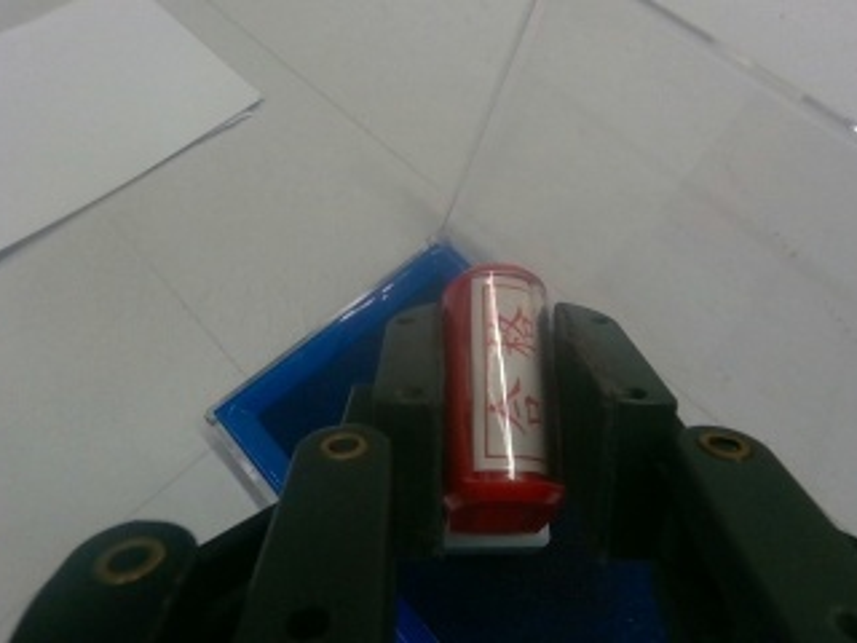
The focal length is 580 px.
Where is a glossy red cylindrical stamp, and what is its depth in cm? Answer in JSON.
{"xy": [504, 491], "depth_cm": 8.5}
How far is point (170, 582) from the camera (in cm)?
5.5
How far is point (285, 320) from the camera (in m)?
0.185
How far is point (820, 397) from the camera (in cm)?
17.8
